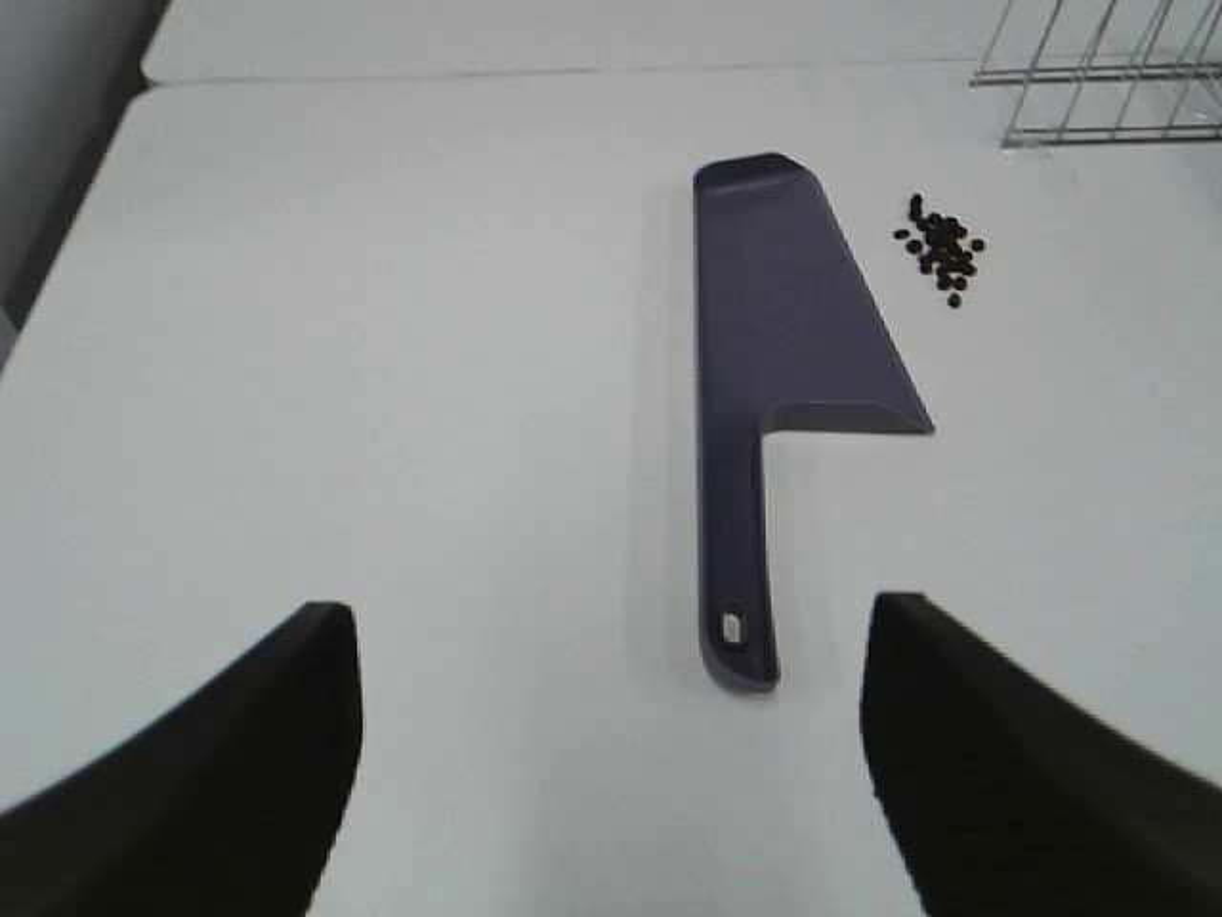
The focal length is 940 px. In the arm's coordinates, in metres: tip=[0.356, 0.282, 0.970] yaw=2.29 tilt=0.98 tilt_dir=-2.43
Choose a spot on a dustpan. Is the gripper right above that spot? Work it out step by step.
Dustpan: at (781, 344)
Spot straight below the gripper: below the image
Gap right in the image ≈ 0.093 m
Gap up in the image ≈ 0.252 m
Image right, in the arm's axes = (cos(yaw), sin(yaw)) = (cos(2.29), sin(2.29)) = (-0.659, 0.752)
Image up, in the arm's axes = (-sin(yaw), cos(yaw)) = (-0.752, -0.659)
Move = gap right · image right + gap up · image up = 0.093 · (-0.659, 0.752) + 0.252 · (-0.752, -0.659) = (-0.251, -0.096) m
Goal = tip + move = (0.356, 0.282) + (-0.251, -0.096) = (0.105, 0.186) m
Length of the move = √((-0.251)² + (-0.096)²) = 0.269 m
Lined up (within 0.02 m)? 0.269 ≥ 0.02, so no
